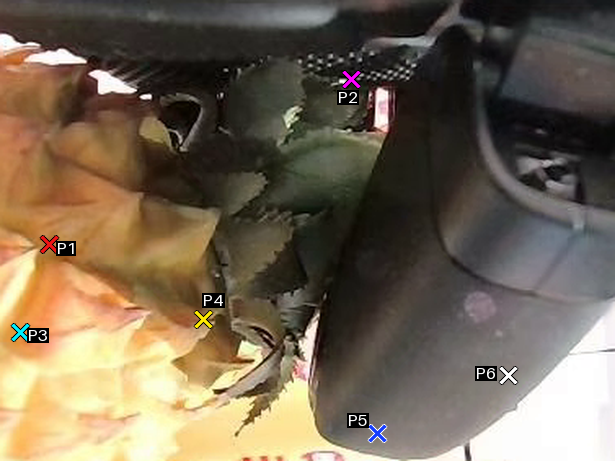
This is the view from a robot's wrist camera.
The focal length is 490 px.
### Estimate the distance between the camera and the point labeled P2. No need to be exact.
About 8 centimetres

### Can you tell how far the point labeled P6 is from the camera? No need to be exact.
About 7 centimetres

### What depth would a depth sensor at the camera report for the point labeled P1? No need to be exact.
About 7 centimetres

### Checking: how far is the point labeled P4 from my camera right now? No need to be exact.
About 8 centimetres

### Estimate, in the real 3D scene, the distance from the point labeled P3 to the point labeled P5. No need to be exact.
About 6 centimetres

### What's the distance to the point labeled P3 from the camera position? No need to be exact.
About 7 centimetres

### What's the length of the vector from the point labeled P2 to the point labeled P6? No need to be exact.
About 5 centimetres

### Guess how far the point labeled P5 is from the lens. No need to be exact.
About 8 centimetres

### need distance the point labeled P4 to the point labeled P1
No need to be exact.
About 3 centimetres

